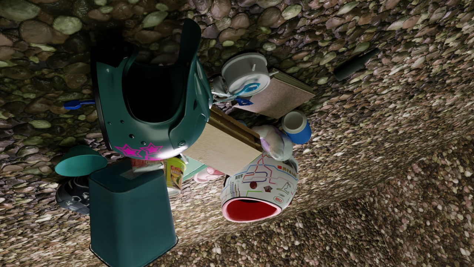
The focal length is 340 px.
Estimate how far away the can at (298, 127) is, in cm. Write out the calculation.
Endpoints: (289, 112), (304, 143)
True size ≈ 11.3 cm
Size in pixels = √((304 - 289)² + (143 - 112)²) = 34 px
Distance from the camera = focal length · true size / size in pixels = 340 · 11.3 / 34 = 113.0 cm
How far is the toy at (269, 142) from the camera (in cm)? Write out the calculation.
Endpoints: (252, 127), (291, 156)
True size ≈ 15.2 cm
Size in pixels = √((291 - 252)² + (156 - 127)²) = 49 px
Distance from the camera = focal length · true size / size in pixels = 340 · 15.2 / 49 = 105.5 cm
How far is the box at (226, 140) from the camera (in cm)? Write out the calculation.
Endpoints: (205, 124), (257, 157)
True size ≈ 15.3 cm
Size in pixels = √((257 - 205)² + (157 - 124)²) = 62 px
Distance from the camera = focal length · true size / size in pixels = 340 · 15.3 / 62 = 83.9 cm
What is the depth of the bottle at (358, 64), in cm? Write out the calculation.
Endpoints: (334, 76), (378, 48)
True size ≈ 13.7 cm
Size in pixels = √((378 - 334)² + (76 - 48)²) = 52 px
Distance from the camera = focal length · true size / size in pixels = 340 · 13.7 / 52 = 89.6 cm
